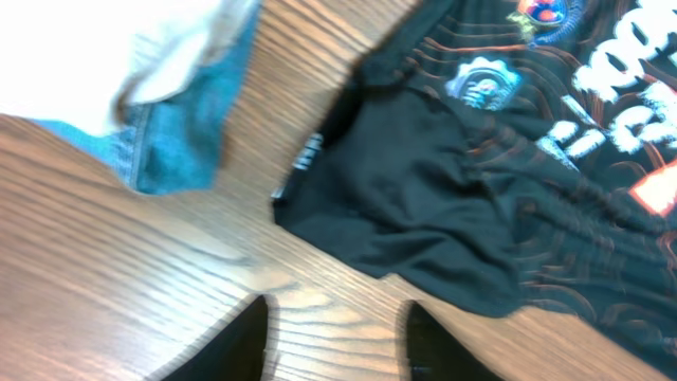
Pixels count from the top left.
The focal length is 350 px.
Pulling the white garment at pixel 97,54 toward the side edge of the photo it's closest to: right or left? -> left
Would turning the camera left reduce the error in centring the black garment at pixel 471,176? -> no
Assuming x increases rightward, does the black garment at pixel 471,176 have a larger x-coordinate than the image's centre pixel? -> yes
